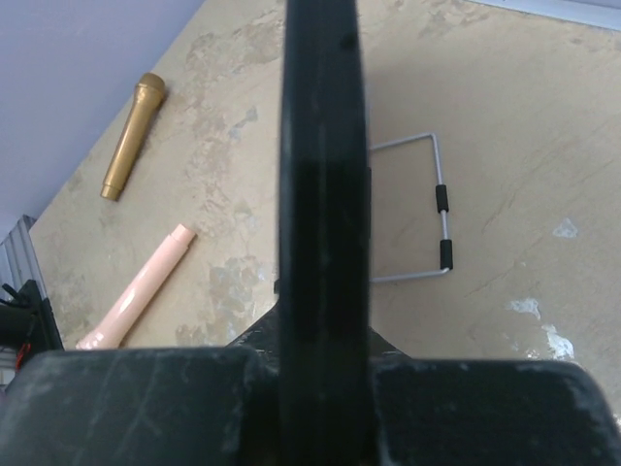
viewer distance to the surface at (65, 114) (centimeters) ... 73.2
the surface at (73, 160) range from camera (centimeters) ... 78.5
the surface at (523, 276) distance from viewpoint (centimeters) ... 30.6
